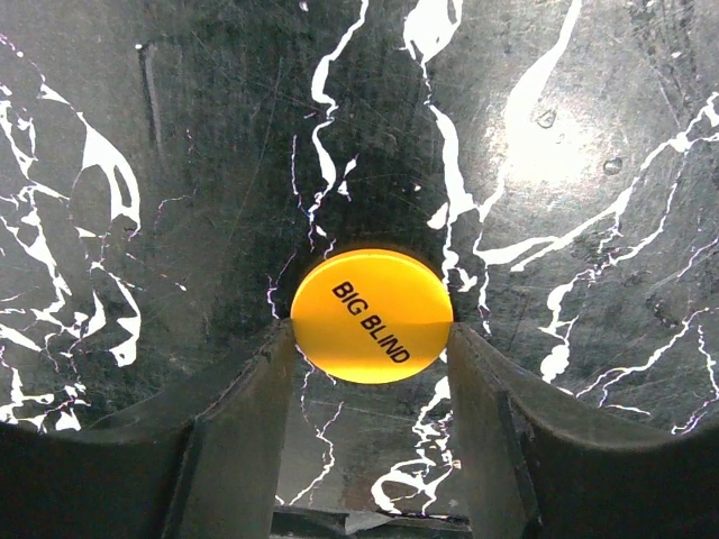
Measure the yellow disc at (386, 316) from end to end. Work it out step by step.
Actual size ~ 4.7 cm
Edge pixels: (291, 316), (452, 316)
Size in pixels = 452 - 291 = 161 px
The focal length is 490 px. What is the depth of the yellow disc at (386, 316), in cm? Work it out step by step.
Depth = focal length * actual size / size in pixels = 490 * 4.7 / 161 = 14.3 cm
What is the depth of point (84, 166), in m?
0.122
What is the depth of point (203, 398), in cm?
8.5
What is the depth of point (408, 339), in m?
0.145
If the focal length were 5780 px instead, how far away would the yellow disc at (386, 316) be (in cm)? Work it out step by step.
Depth = focal length * actual size / size in pixels = 5780 * 4.7 / 161 = 168.7 cm
